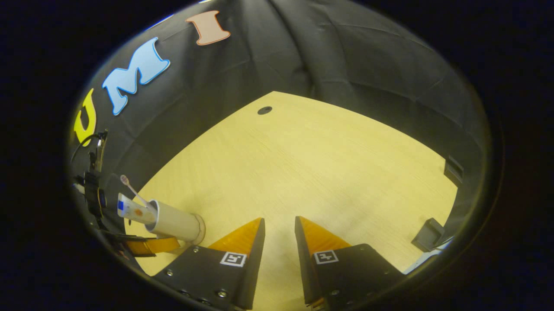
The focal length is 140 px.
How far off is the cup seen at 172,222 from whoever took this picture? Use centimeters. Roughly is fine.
17 centimeters

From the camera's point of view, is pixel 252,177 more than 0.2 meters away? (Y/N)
Y

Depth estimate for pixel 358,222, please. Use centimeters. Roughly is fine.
18 centimeters

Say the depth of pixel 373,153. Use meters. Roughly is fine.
0.24 meters

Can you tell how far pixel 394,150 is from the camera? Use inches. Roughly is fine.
9 inches

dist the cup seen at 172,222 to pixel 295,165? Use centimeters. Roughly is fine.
26 centimeters

